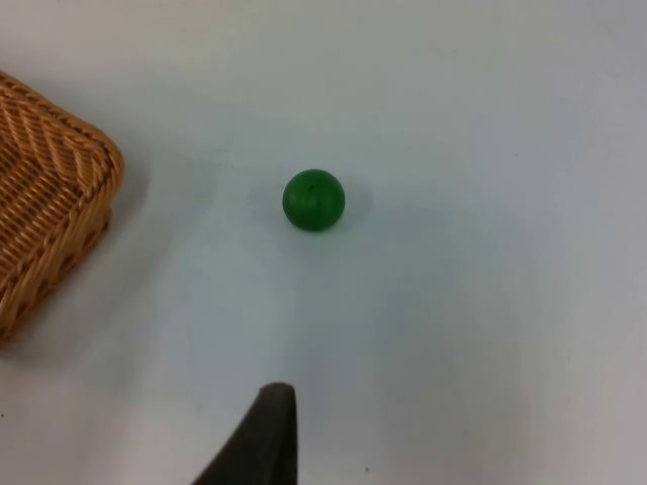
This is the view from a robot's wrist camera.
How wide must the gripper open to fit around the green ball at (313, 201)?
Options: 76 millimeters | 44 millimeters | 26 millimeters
44 millimeters
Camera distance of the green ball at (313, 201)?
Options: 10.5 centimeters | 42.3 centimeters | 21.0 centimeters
42.3 centimeters
